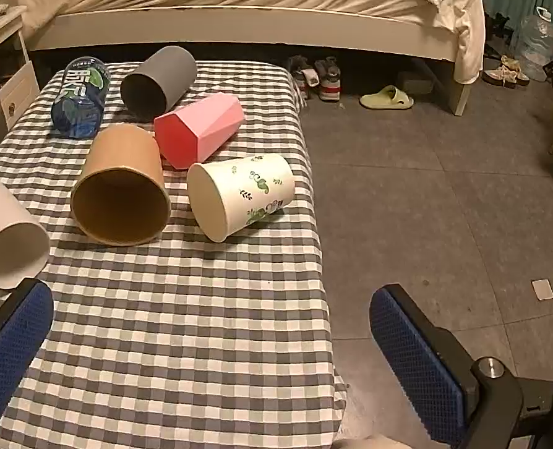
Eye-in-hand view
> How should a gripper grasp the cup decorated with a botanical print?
Gently, to avoid crushing it.
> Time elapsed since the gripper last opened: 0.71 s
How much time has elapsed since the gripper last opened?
0.71 s
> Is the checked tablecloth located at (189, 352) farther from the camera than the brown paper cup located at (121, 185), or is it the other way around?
the brown paper cup
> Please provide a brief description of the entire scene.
Several cups and similar containers lie on their sides on a cloth-covered surface in a room with a grey tiled floor. Behind them stands a pale bed frame, with footwear beneath and beside it. Parts of a gripper with blue pads are visible at the left and right edges.
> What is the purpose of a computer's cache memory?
It stores frequently used data so that the processor can access it more quickly.
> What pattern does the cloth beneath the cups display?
A checked pattern.
